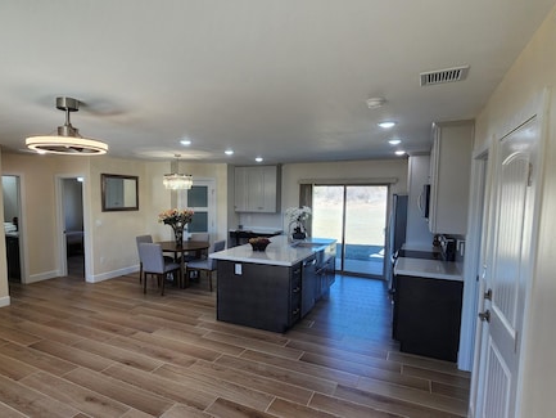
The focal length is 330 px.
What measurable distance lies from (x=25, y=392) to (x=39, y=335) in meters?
1.21

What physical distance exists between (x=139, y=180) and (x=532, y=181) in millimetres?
6276

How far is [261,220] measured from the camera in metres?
7.45

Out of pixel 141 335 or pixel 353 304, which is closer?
pixel 141 335

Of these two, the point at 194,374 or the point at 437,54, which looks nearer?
the point at 437,54

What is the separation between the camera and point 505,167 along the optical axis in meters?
2.01

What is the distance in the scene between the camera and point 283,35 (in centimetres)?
148

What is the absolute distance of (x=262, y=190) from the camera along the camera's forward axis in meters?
7.13

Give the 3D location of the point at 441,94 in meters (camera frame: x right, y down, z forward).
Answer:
(1.11, -0.80, 2.44)

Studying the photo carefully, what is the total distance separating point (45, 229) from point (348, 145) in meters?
5.46

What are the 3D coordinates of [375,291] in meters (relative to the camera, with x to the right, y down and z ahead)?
(1.59, 1.39, 5.77)

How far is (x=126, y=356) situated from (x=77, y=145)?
6.92 feet

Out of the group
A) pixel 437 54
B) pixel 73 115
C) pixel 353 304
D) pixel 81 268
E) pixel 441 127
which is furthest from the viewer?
pixel 81 268

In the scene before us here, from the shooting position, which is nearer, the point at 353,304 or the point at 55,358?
the point at 55,358

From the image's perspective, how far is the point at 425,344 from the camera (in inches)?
134

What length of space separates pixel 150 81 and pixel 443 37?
1.59 metres

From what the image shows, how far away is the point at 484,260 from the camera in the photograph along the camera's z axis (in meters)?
2.40

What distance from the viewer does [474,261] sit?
3016 mm

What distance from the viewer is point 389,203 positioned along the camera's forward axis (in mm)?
6555

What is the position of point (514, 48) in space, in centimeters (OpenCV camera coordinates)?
(111, -77, 173)

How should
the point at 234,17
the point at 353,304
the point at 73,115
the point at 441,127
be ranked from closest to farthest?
1. the point at 234,17
2. the point at 73,115
3. the point at 441,127
4. the point at 353,304

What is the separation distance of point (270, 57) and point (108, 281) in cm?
546

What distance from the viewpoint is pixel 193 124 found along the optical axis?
3.17 meters
